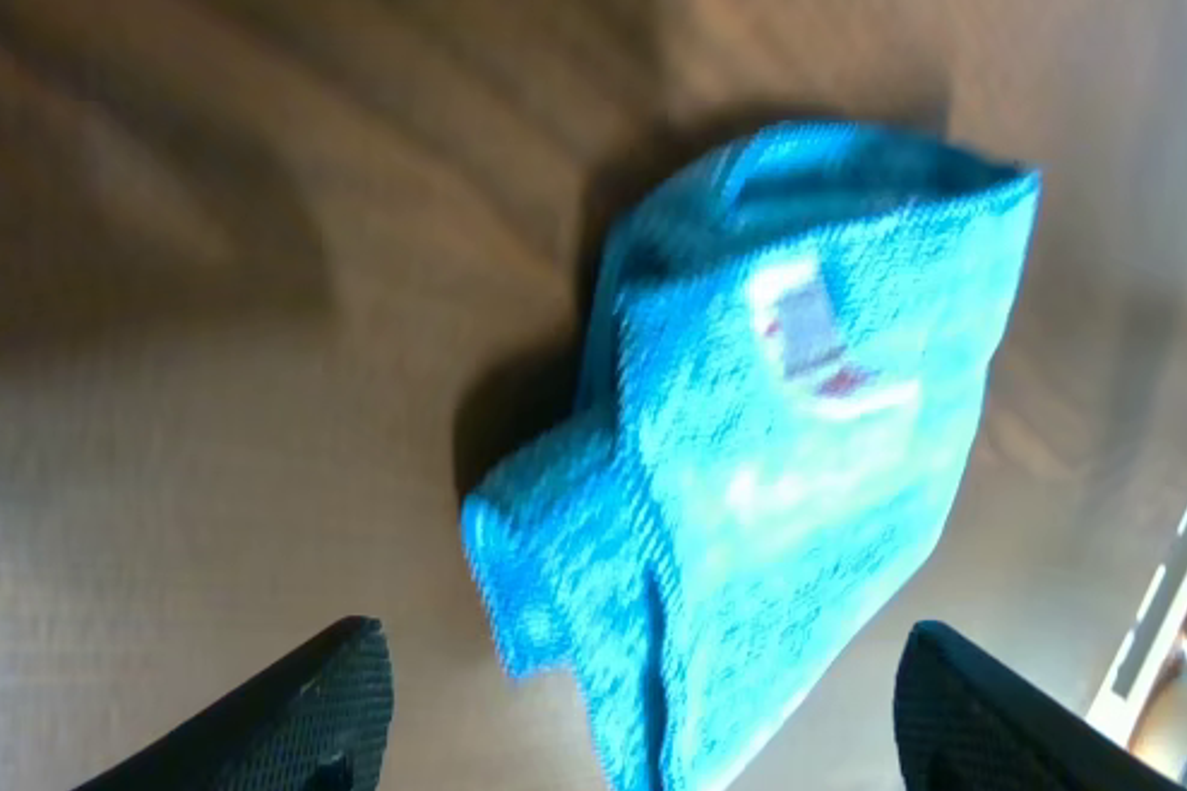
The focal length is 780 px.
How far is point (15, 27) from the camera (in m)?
0.09
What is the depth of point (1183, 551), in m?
1.08
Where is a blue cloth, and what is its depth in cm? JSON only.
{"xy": [707, 525], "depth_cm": 15.8}
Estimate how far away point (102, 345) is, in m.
0.11
